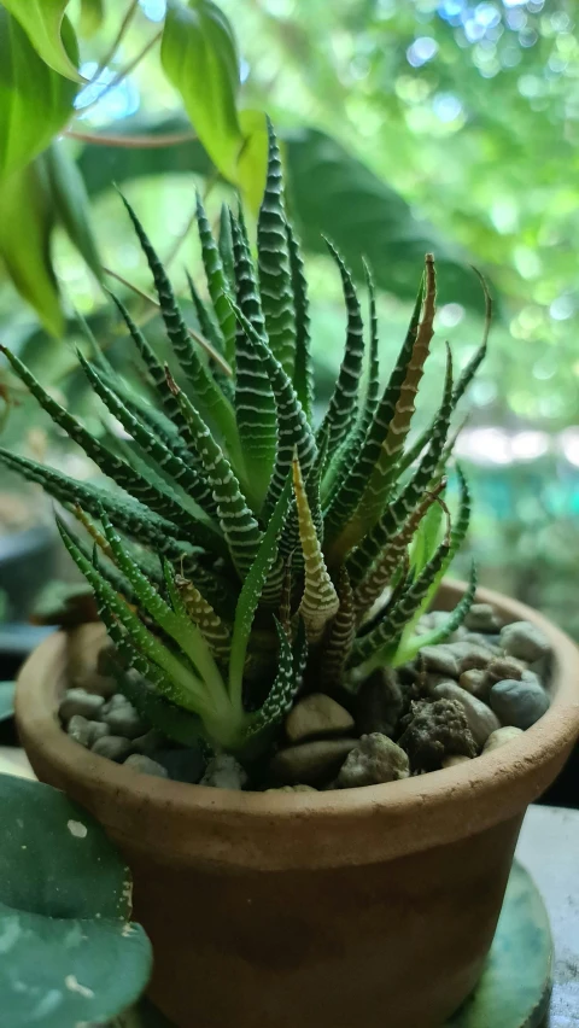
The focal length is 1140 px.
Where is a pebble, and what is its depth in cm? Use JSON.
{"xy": [311, 760], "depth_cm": 23.0}
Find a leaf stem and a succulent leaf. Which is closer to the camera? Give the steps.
Leaf stem: pixel (132, 139), depth ~ 32.6 cm
Succulent leaf: pixel (276, 263), depth ~ 23.7 cm
Compare the depths: 23.7 < 32.6
Closer to the camera: succulent leaf
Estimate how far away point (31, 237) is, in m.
0.288
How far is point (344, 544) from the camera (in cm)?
24.6
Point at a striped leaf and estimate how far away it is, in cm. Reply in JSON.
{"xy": [397, 419], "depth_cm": 22.3}
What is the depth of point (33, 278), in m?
0.291
